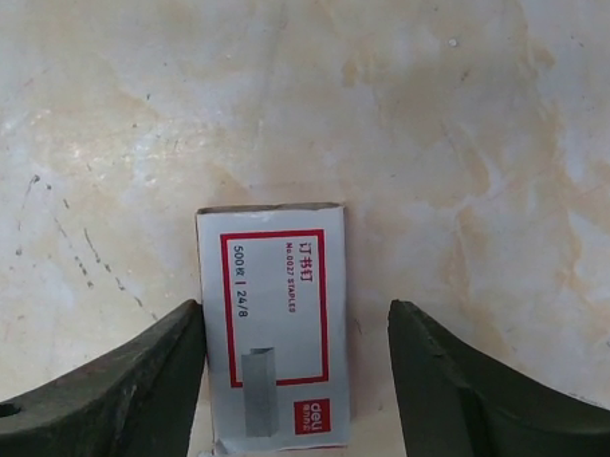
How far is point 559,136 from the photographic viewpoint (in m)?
0.148

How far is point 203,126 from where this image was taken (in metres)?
0.144

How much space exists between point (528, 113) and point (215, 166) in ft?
0.292

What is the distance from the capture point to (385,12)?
14.1cm

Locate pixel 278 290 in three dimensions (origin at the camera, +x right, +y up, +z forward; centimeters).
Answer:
(-0.7, -1.6, 13.9)

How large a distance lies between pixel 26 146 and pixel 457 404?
0.127 meters

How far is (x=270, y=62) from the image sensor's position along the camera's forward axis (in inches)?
5.58

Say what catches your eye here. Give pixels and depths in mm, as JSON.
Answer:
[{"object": "red-and-white staple box", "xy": [278, 323], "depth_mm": 140}]

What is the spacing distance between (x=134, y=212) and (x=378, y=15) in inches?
3.36

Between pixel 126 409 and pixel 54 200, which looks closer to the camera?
pixel 126 409

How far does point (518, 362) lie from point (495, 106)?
0.252ft

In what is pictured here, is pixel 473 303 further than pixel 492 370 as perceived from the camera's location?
Yes

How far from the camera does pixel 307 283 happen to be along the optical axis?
0.139 metres

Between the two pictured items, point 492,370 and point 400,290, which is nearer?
point 492,370

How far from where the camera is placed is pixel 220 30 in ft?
0.460

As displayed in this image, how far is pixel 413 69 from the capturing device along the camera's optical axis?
5.65 inches

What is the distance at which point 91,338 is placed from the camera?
15.2 centimetres

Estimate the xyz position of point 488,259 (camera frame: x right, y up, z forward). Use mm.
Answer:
(54, -9, 153)
